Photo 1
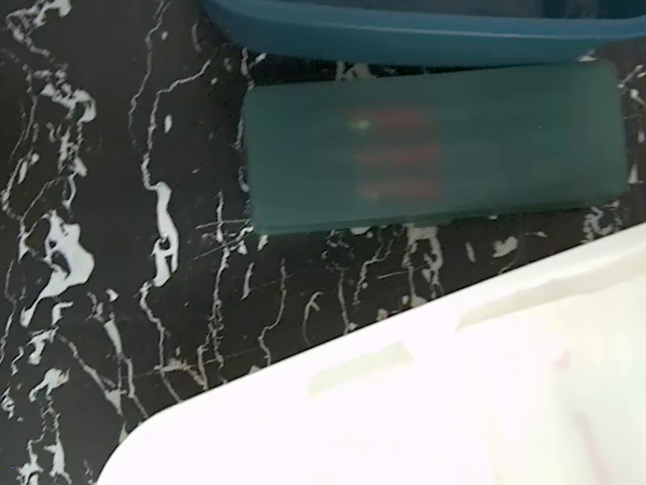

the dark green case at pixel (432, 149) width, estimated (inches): 2.8
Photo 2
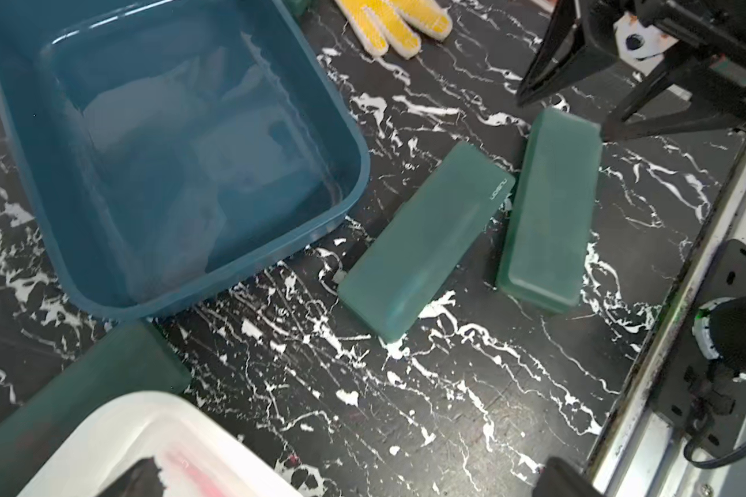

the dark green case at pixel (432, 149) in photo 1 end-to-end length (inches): 7.6
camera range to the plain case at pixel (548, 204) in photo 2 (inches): 14.6
